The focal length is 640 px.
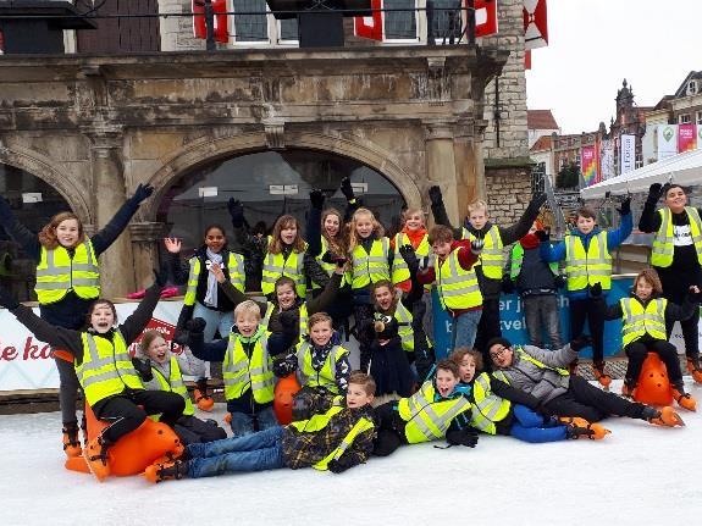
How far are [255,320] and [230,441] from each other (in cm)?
91

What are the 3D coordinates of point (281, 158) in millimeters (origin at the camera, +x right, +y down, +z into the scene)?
(-1180, -1784, 10841)

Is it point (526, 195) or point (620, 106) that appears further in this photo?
point (620, 106)

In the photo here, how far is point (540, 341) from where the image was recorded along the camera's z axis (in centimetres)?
624

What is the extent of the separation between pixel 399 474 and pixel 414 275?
6.71 feet

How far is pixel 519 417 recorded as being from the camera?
4.74 meters

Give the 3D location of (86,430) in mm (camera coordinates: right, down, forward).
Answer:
(-1945, 1229, 4720)

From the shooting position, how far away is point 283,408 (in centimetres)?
493

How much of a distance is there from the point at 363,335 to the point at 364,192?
5830mm

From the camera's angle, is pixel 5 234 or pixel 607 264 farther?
pixel 5 234

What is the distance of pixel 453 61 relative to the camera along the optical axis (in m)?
8.88

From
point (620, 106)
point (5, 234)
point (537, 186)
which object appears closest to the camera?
point (5, 234)

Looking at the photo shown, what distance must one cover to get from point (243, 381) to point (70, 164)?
5636mm

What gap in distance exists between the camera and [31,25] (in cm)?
891

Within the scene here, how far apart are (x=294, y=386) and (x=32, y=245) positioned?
2.24 metres

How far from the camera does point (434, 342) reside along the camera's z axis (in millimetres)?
6358

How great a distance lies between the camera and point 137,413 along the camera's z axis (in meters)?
4.27

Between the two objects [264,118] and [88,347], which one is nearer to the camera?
[88,347]

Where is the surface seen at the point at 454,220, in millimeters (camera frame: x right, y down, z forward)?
(1531, -630, 9351)

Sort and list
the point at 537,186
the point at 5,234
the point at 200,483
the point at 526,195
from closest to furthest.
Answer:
the point at 200,483, the point at 5,234, the point at 526,195, the point at 537,186

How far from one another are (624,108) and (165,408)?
79.0 meters

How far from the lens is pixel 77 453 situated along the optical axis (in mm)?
4761

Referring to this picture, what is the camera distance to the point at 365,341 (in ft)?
17.8
